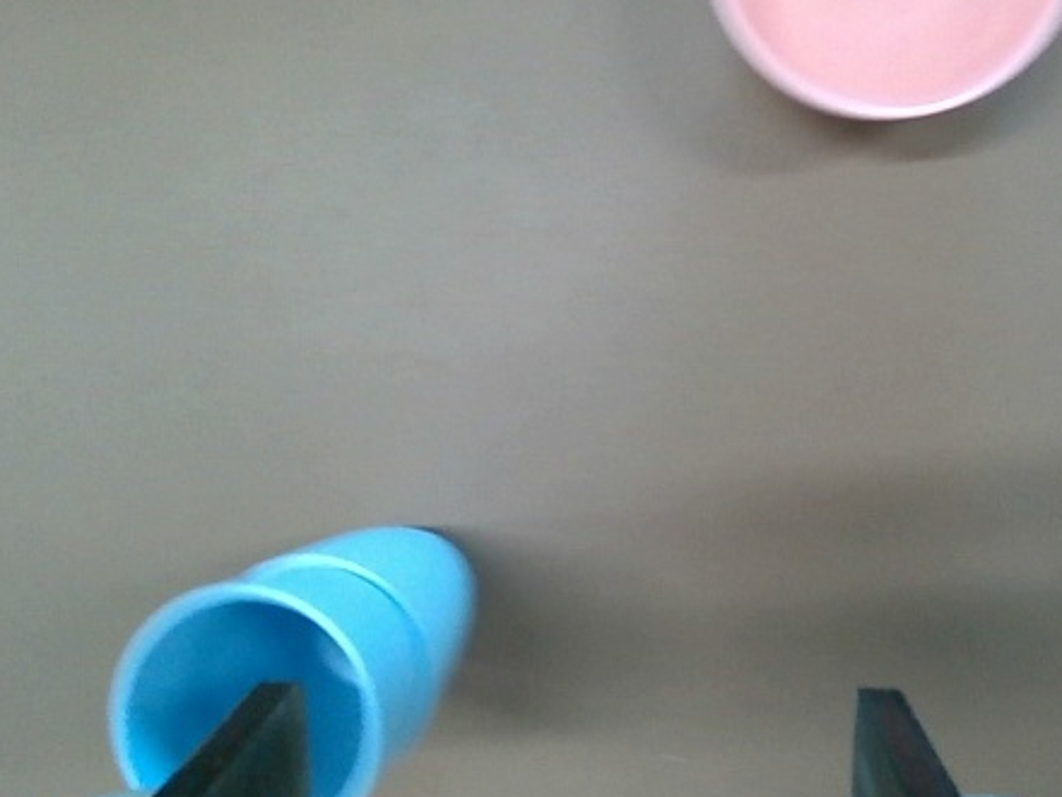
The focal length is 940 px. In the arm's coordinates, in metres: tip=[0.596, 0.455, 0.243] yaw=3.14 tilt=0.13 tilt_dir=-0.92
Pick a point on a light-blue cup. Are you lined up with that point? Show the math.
Light-blue cup: at (360, 615)
Spot straight below the gripper: (667, 499)
Error right in the image ≈ -0.085 m
Error up in the image ≈ -0.013 m
Image right, in the arm's axes = (cos(yaw), sin(yaw)) = (cos(3.14), sin(3.14)) = (-1.000, 0.002)
Image up, in the arm's axes = (-sin(yaw), cos(yaw)) = (-0.002, -1.000)
Move = error right × image right + error up × image up = -0.085 × (-1.000, 0.002) + (-0.013) × (-0.002, -1.000) = (0.085, 0.013) m
Target = tip + move = (0.596, 0.455) + (0.085, 0.013) = (0.681, 0.468) m
Length of the move = √(0.085² + 0.013²) = 0.086 m
Lined up (within 0.02 m)? 0.086 ≥ 0.02, so no
